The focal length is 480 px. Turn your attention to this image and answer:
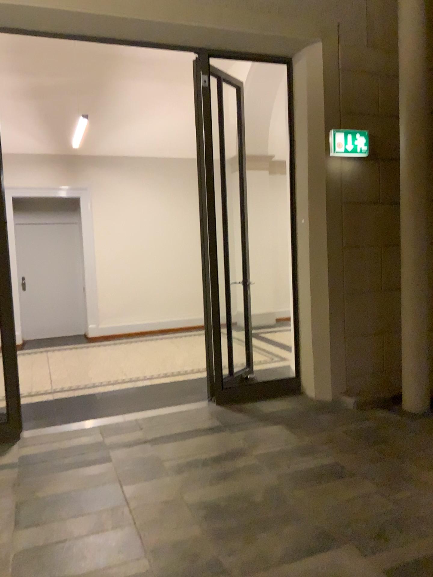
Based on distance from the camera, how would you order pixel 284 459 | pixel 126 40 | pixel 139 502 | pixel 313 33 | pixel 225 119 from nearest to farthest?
1. pixel 139 502
2. pixel 284 459
3. pixel 126 40
4. pixel 313 33
5. pixel 225 119

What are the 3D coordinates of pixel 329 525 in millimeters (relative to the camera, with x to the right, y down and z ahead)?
(572, 1222, 2416)

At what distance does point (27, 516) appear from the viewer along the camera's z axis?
2.60m

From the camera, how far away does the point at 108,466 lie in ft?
10.3

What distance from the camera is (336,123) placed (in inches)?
166

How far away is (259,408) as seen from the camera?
416 centimetres

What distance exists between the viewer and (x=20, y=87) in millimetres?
4082

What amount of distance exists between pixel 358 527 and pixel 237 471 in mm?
862

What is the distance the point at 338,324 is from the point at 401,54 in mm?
2289

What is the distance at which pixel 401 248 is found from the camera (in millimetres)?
4066

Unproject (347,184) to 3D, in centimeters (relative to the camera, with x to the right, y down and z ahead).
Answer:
(118, -87, 429)

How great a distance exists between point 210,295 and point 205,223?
65cm

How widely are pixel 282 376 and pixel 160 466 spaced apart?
1920 mm

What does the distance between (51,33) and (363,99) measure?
266cm

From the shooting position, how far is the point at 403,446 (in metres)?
3.30

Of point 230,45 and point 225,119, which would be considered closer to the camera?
point 230,45

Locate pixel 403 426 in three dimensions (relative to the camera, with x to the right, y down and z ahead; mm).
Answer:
(1437, 1099, 3670)

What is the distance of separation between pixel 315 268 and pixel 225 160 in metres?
1.39

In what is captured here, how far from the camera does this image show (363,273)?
4406 mm

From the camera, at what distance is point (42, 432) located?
3775mm

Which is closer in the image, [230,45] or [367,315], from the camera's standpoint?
[230,45]

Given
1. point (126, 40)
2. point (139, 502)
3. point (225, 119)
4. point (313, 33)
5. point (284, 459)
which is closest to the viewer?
point (139, 502)

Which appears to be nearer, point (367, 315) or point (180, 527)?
point (180, 527)
